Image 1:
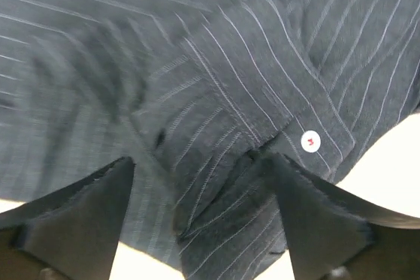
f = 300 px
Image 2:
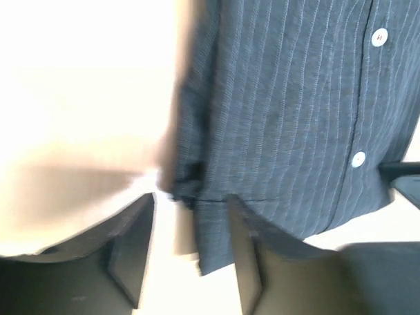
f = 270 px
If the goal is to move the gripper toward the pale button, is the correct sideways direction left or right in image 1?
right
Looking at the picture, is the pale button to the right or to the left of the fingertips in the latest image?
right
